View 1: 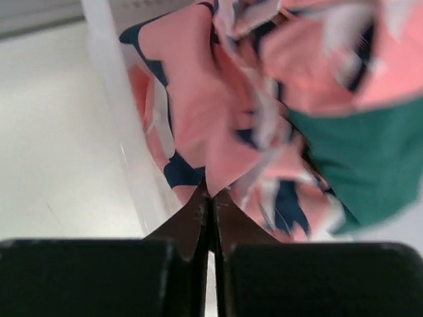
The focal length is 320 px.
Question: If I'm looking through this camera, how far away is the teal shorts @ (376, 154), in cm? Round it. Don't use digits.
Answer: twenty-six centimetres

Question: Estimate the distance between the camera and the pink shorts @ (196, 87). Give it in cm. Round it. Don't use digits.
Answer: fifteen centimetres

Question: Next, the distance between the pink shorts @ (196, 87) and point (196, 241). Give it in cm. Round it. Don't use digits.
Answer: nine centimetres

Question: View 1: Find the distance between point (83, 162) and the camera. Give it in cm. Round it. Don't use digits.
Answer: twenty-seven centimetres

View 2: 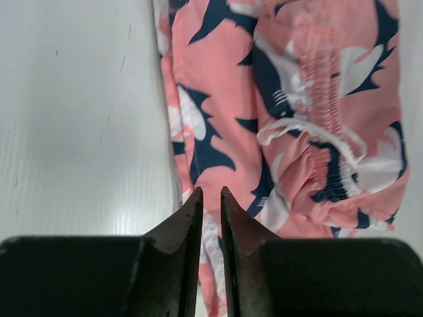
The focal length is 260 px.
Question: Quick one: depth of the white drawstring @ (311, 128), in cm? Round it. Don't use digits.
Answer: twenty-one centimetres

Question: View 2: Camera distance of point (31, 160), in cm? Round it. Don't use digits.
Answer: eighteen centimetres

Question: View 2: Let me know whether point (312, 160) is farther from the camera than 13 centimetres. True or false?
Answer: true

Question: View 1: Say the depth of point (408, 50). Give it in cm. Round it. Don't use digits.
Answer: twenty centimetres

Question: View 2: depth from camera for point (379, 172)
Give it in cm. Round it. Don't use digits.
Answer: twenty-six centimetres

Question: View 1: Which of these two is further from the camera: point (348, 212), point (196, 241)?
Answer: point (348, 212)

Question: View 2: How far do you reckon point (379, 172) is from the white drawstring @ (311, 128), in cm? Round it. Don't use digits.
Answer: ten centimetres

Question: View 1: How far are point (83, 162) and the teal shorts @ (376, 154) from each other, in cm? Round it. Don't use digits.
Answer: twenty-five centimetres

